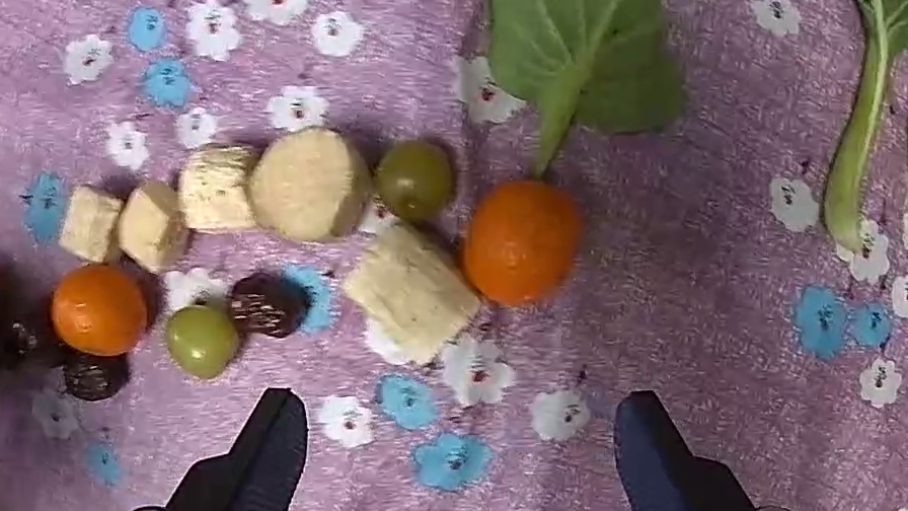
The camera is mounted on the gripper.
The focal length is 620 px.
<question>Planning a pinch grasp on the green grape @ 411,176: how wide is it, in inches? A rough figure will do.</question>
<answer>1 in</answer>
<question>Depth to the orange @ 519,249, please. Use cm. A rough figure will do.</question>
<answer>17 cm</answer>
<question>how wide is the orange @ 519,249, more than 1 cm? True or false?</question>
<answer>true</answer>
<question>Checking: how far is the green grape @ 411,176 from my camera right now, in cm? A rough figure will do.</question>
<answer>18 cm</answer>
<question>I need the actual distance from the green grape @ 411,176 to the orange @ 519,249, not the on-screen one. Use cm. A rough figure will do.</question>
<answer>4 cm</answer>
